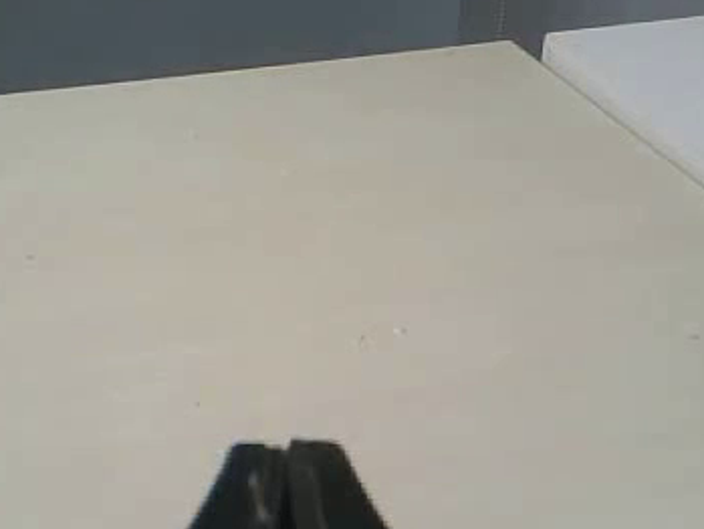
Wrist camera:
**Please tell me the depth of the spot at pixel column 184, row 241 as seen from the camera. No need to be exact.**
50 cm

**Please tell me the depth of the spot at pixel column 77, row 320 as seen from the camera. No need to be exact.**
44 cm

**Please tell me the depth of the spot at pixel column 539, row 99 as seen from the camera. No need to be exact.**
66 cm

